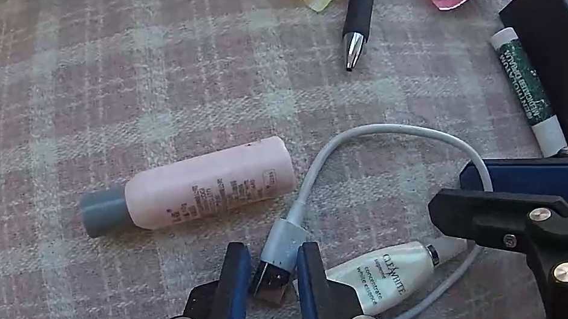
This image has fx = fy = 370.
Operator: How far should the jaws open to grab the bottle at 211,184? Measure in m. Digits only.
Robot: 0.019
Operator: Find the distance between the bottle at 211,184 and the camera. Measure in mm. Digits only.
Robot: 112
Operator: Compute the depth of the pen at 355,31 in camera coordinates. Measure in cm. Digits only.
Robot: 14.6
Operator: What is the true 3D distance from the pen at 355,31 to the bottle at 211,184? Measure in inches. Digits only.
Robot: 3.4
